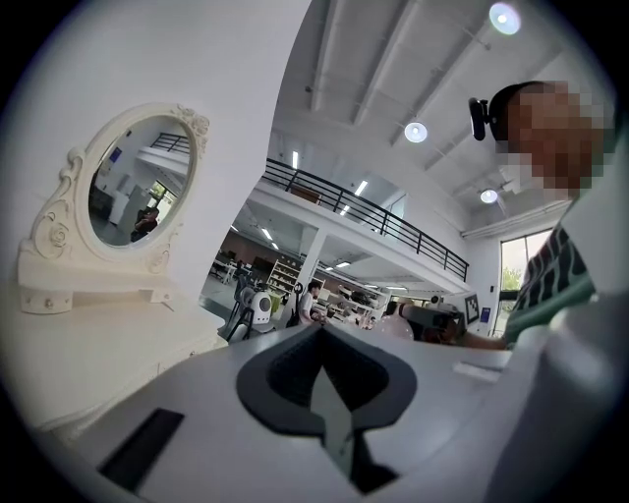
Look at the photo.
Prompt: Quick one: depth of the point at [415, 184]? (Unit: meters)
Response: 4.14 meters from the camera.

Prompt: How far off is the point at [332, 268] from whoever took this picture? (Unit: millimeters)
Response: 5556 millimeters or so.

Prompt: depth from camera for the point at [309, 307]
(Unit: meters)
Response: Its depth is about 2.41 meters.

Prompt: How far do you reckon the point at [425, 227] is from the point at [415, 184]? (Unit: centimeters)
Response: About 147 centimeters apart.

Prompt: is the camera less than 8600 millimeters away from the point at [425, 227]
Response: yep

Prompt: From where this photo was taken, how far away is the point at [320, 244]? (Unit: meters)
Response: I'd estimate 3.23 meters.

